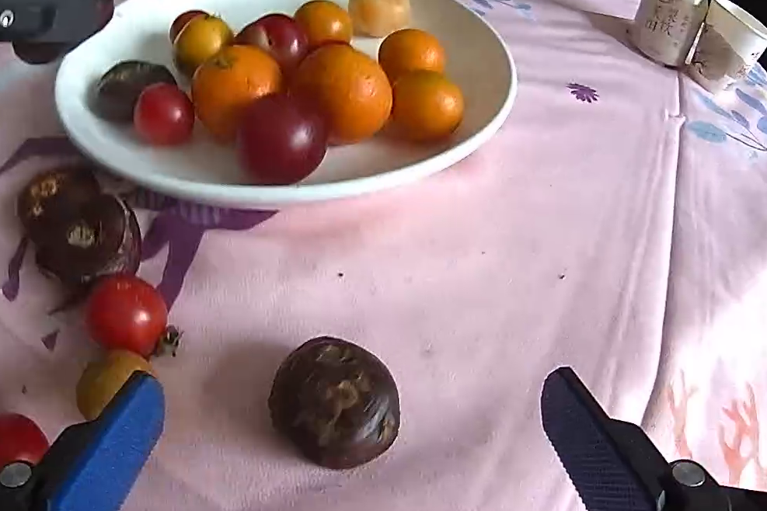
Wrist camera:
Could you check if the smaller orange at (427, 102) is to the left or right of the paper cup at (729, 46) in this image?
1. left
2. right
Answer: 1
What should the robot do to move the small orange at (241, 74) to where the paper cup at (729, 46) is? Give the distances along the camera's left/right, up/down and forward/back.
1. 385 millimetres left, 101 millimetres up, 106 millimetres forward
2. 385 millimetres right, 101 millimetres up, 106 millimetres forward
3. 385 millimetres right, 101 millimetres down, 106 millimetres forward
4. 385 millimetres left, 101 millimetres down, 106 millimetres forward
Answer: 2
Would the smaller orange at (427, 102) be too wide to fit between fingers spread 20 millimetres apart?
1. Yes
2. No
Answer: 1
